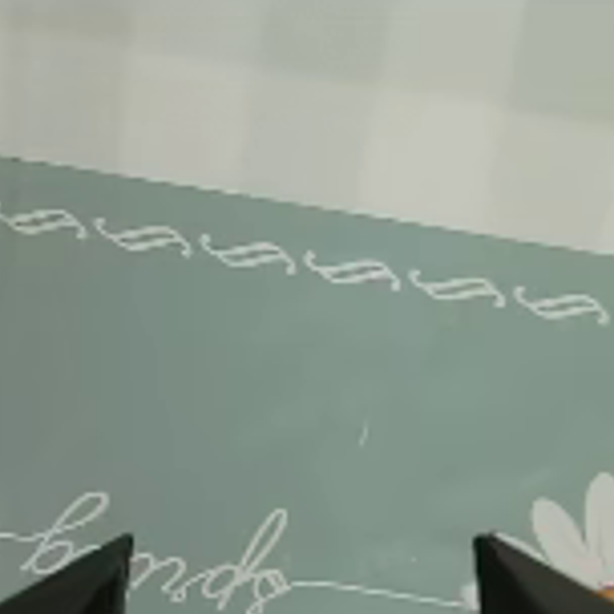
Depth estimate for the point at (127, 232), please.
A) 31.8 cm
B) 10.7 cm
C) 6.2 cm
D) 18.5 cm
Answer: A)
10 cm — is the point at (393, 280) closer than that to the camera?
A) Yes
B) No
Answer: B)
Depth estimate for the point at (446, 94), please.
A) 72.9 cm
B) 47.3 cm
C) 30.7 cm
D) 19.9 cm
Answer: C)
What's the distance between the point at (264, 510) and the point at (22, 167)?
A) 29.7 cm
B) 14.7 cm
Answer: B)
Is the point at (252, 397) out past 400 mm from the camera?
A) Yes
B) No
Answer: B)
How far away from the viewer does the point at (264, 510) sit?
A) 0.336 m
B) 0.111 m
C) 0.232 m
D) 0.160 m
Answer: A)
